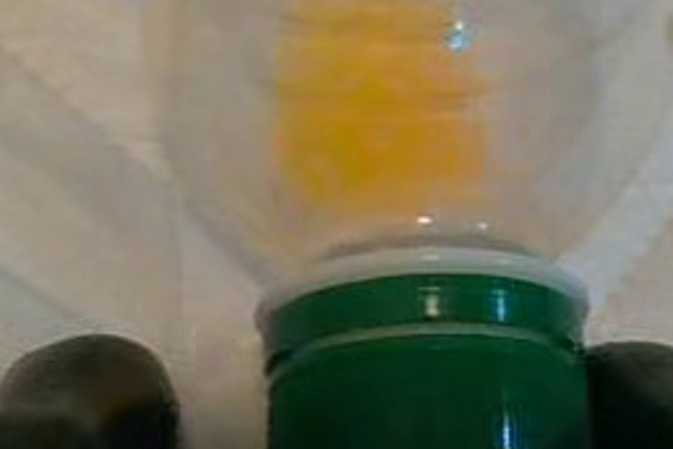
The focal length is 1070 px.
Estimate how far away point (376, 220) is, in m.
0.110
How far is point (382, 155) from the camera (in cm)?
11.4
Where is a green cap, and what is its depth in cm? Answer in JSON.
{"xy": [426, 369], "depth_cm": 8.5}
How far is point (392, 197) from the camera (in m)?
0.112
